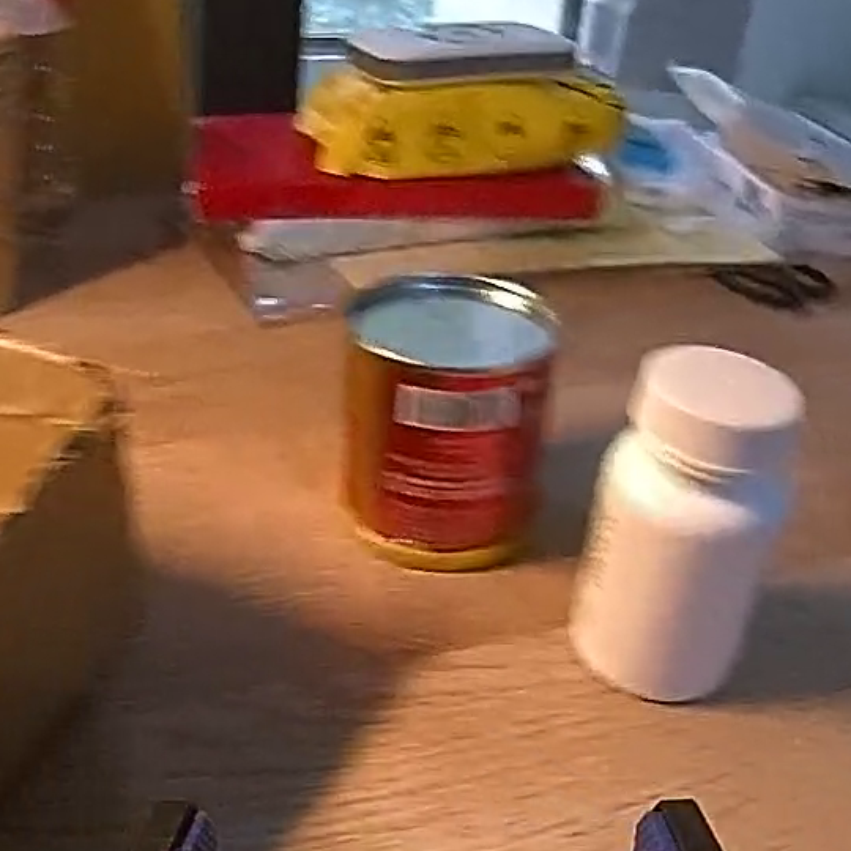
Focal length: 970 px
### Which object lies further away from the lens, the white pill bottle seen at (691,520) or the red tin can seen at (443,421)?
The red tin can.

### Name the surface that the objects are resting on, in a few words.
A wood-grain tabletop

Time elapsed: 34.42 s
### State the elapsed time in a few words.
34.42 s

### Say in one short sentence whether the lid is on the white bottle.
Yes, the white bottle has its lid on.

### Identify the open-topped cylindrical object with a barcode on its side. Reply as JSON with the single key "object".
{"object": "tin can"}

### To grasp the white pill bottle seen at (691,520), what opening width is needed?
0.042 m.

